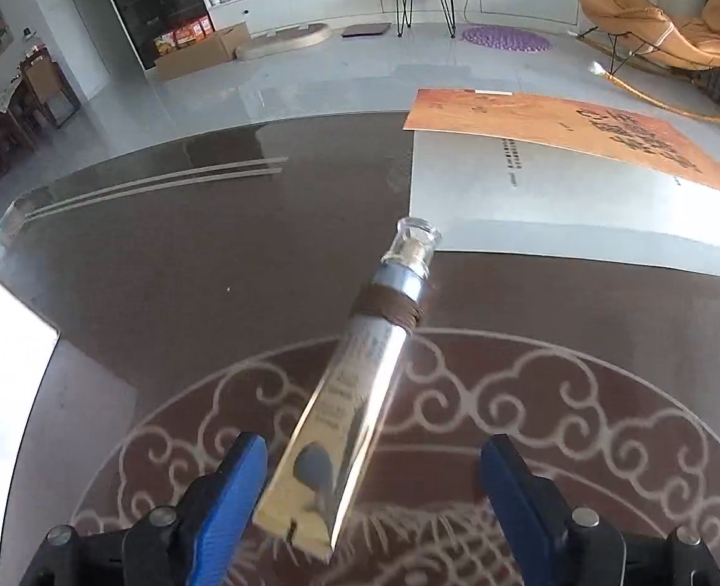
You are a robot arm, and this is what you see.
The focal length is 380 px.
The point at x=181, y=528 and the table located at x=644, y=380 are 182mm apart.
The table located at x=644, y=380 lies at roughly 135mm from the camera.
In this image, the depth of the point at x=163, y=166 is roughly 316mm.
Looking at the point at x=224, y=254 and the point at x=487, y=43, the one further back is the point at x=487, y=43.
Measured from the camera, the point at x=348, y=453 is 126mm away.
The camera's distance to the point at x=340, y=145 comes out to 268mm.
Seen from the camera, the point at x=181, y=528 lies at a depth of 64mm.
